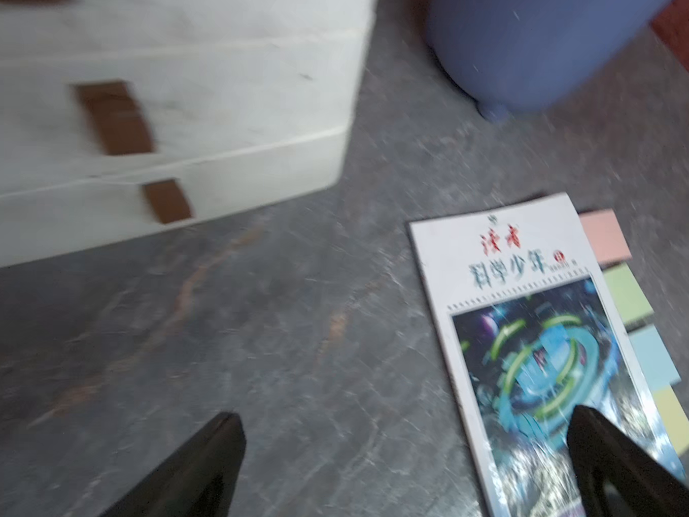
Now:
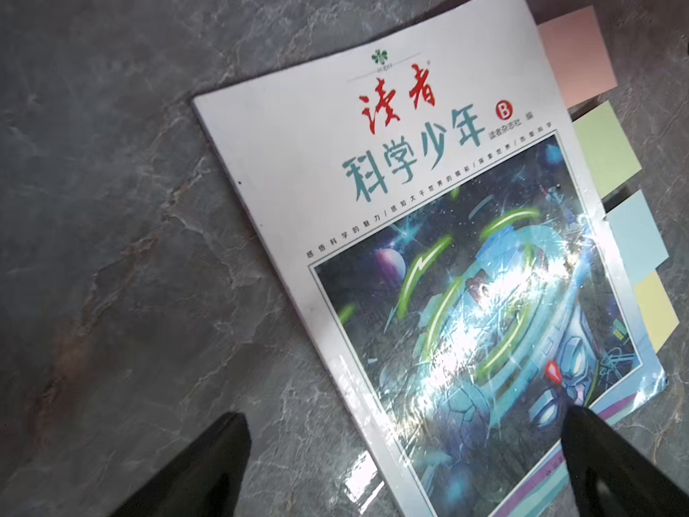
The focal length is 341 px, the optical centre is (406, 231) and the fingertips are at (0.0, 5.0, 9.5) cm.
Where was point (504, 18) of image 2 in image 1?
[559, 209]
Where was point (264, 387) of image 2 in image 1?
[414, 375]
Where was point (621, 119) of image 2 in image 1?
[637, 277]
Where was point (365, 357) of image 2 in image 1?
[471, 375]
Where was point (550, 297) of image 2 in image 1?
[588, 379]
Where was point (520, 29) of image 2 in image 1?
[568, 216]
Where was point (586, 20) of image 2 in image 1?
[609, 216]
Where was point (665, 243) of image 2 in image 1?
[678, 370]
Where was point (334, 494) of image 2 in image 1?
[443, 462]
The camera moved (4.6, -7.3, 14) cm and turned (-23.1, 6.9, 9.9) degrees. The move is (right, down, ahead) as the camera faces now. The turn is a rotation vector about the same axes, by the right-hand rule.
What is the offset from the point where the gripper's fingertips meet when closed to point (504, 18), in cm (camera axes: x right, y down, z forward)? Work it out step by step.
Same point in image 1: (559, 209)
Lens distortion: small, but non-square pixels can throw off triangulation
Estimated depth ≈ 20.2 cm
Right of the camera ≈ 5.8 cm
Down from the camera ≈ -11.8 cm
From the fingertips = (right, down, depth) - fingertips = (5.8, -11.8, 20.2) - (0.0, 5.0, 9.5) = (5.8, -16.8, 10.7) cm
Between the fingers? no
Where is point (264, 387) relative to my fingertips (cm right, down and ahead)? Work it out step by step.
Same point in image 1: (414, 375)
Lens distortion: small
Corrected for the turn = (414, 375) rotated by (23.1, -6.9, -9.9) degrees = (385, 231)
Shift in y = 231 - 387 = -156 px
Pixels from centre = 231 - 231 = 0 px
Depth = (focal length * move down - pixels from centre * move ahead) / shift = (341 * (-7.3) - 0 * 14) / (-156) = (-2489.3 - 0) / (-156) = -2489.3 / (-156) = 16.0 cm
Right of the camera ≈ -6.7 cm
Down from the camera ≈ 6.8 cm
From the fingertips = (right, down, depth) - fingertips = (-6.7, 6.8, 16.0) - (0.0, 5.0, 9.5) = (-6.7, 1.8, 6.5) cm
Between the fingers? no
